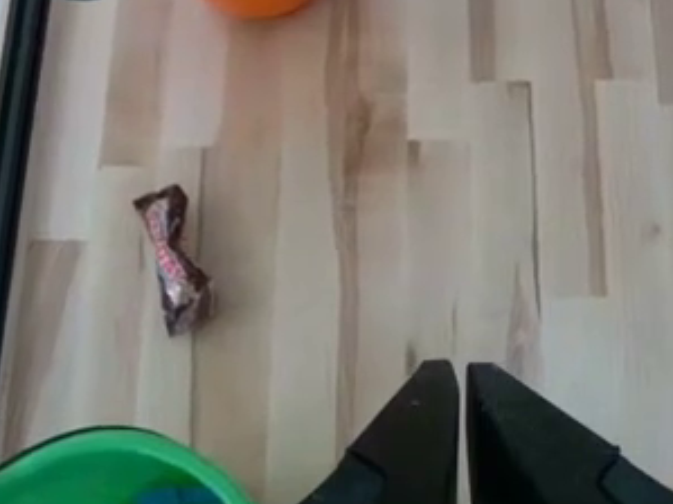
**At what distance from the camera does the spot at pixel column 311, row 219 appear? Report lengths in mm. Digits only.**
500

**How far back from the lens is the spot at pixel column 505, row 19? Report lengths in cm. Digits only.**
51.9

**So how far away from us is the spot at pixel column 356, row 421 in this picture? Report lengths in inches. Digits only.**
18.2

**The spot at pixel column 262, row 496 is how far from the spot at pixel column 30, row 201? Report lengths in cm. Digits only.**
26.3

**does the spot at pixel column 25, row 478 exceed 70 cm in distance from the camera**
No.

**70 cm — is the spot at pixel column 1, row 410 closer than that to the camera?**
Yes.

